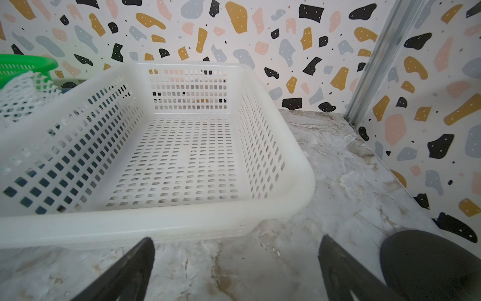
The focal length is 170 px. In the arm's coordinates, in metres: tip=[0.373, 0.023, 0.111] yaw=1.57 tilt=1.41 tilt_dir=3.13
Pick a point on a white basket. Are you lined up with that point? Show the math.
White basket: pixel (156, 224)
Spot straight below the gripper: below the picture
Gap right in the picture ≈ -0.049 m
Gap up in the picture ≈ 0.010 m
Picture right, in the arm's axes = (cos(yaw), sin(yaw)) = (cos(1.57), sin(1.57)) = (0.001, 1.000)
Picture up, in the arm's axes = (-sin(yaw), cos(yaw)) = (-1.000, 0.001)
Move = gap right × picture right + gap up × picture up = -0.049 × (0.001, 1.000) + 0.010 × (-1.000, 0.001) = (-0.010, -0.049) m
Goal = tip + move = (0.373, 0.023) + (-0.010, -0.049) = (0.363, -0.026) m
Length of the move = √((-0.010)² + (-0.049)²) = 0.050 m
Lined up (within 0.02 m)? 0.050 ≥ 0.02, so no
